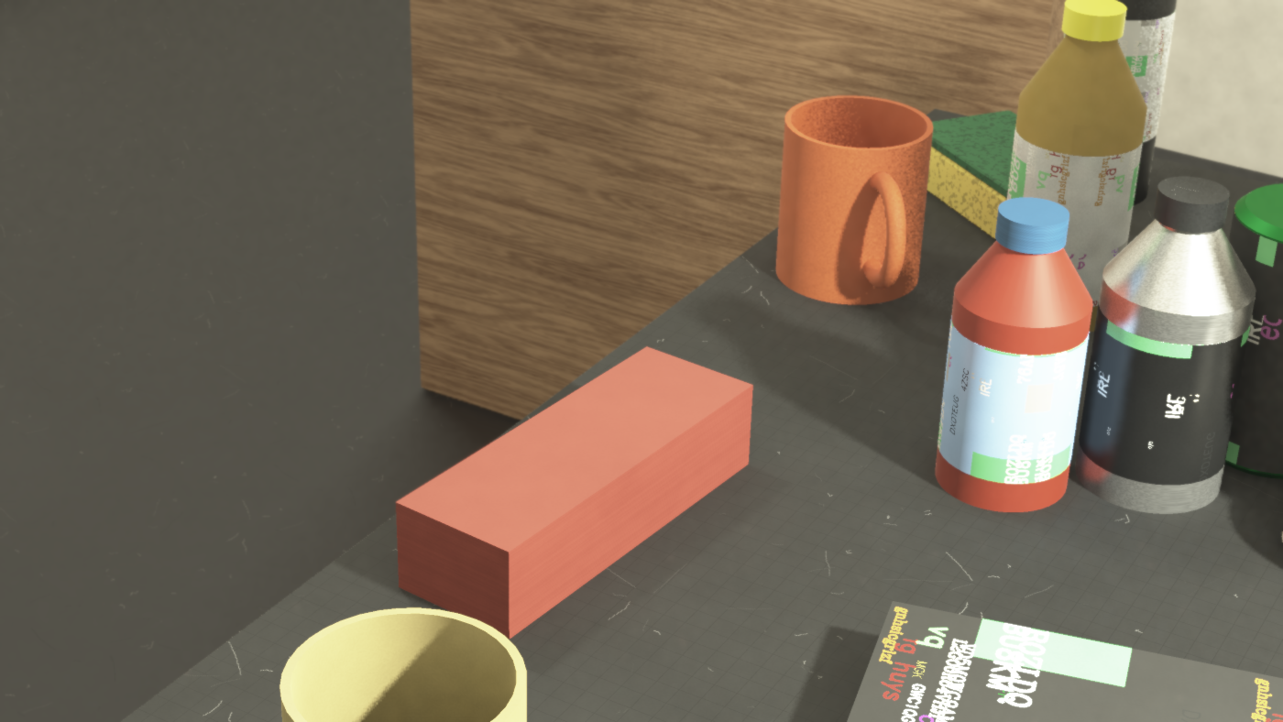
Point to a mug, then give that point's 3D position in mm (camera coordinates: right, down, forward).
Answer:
(852, 199), at (109, -83, 1071)

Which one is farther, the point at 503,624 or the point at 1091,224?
the point at 1091,224

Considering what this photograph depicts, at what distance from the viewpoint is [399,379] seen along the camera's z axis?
2.644m

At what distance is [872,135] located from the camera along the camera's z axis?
1.131 metres

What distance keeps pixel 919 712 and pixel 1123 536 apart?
7.73 inches

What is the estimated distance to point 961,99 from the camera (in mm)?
2072

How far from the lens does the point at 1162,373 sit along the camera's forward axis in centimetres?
89.1

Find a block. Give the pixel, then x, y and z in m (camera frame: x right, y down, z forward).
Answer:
[572, 489], at (-0.028, 0.053, 0.850)

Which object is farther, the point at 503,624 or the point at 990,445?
the point at 990,445

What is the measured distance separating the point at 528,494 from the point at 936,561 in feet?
0.586

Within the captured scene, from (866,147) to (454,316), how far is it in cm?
145.3

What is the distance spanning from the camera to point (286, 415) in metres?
2.557

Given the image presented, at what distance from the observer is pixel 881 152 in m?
1.059

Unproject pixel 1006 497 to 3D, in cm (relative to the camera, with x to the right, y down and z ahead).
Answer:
(16.1, 6.0, 91.7)

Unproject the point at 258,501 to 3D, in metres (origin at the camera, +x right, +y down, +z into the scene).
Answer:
(-0.438, 0.161, 2.381)

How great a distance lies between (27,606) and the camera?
86.16 inches

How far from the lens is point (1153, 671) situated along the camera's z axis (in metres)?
0.776

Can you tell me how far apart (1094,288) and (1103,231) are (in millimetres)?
32

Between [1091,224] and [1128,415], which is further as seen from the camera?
[1091,224]
